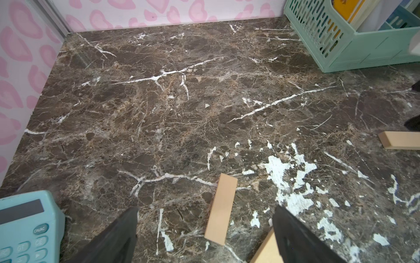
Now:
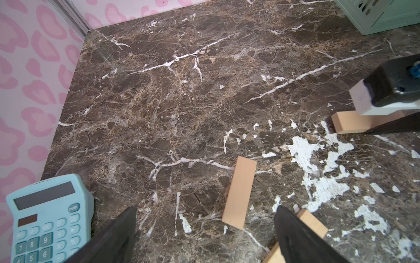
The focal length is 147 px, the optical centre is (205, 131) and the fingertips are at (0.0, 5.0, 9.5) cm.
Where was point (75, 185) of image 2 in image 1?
[44, 204]
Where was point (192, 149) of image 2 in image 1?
[177, 165]
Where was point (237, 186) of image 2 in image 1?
[220, 202]
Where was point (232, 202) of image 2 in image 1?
[215, 218]
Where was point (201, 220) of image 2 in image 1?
[183, 237]
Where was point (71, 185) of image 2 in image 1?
[40, 203]
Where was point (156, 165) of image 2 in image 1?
[139, 180]
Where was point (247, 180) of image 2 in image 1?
[228, 195]
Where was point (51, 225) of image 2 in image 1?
[10, 251]
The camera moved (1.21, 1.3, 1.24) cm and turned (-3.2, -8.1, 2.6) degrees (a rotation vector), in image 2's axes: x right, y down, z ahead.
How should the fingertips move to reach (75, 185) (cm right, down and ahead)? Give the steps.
In image 1: (44, 204)
Lens distortion: small
Without the rotation = (44, 204) rotated by (3.2, 8.1, -2.6) degrees = (90, 192)
Disparity in x = 90 - 75 = 15 px
Pixels from centre = 90 - 205 = -115 px
Depth = (focal length * move right - pixels from centre * move ahead) / disparity = (147 * 1.21 - (-115) * 1.24) / 15 = (177.87 - (-142.6)) / 15 = 320.47 / 15 = 21.4 cm
Right of the camera: about -18.9 cm
Down from the camera: about 7.4 cm
Offset = (right, down, depth) - fingertips = (-18.9, 7.4, 21.4) - (0.0, 5.0, 9.5) = (-18.9, 2.4, 11.9) cm
Would closing now pinch that exact spot? no
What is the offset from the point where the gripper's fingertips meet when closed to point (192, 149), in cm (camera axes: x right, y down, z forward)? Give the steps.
In image 1: (177, 165)
Lens distortion: small
Without the rotation = (177, 165) rotated by (3.2, 8.1, -2.6) degrees = (200, 157)
Disparity in x = 200 - 192 = 8 px, too small to triangulate
Depth: about 25.4 cm
Right of the camera: about -2.2 cm
Down from the camera: about 2.9 cm
Offset = (right, down, depth) - fingertips = (-2.2, 2.9, 25.4) - (0.0, 5.0, 9.5) = (-2.2, -2.1, 15.9) cm
Would closing now pinch that exact spot? no
